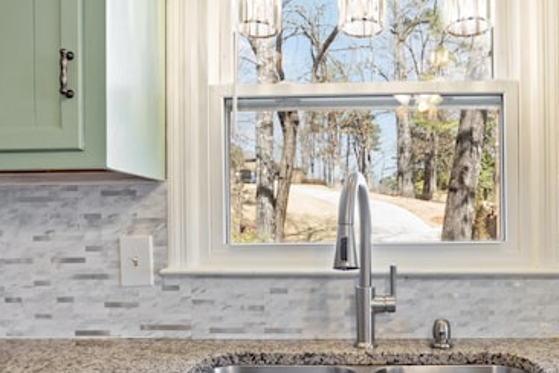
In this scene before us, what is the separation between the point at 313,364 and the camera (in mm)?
1317

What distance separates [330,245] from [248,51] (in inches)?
22.9

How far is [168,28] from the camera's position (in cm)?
157

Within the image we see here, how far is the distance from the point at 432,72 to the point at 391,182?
321 mm

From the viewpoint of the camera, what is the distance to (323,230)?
1.54 m

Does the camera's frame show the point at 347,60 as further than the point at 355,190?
Yes

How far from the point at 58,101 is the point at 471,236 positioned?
3.37ft

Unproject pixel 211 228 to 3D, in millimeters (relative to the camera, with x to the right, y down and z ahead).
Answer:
(-177, 115, 1560)

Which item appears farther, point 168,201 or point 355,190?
point 168,201

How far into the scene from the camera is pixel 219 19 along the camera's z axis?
1.63 meters

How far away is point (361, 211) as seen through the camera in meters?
1.32

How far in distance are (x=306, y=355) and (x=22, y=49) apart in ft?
2.92

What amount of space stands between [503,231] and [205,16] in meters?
0.98

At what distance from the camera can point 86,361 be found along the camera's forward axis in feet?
4.27

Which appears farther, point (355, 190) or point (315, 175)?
point (315, 175)

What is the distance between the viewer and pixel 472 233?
57.8 inches

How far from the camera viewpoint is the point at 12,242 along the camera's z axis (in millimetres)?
1595

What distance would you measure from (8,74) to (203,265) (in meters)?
0.62

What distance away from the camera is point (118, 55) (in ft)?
4.26

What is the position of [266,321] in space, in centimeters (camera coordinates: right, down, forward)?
(-3, 35, 147)

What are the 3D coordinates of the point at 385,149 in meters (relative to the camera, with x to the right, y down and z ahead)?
(0.29, -0.10, 1.54)
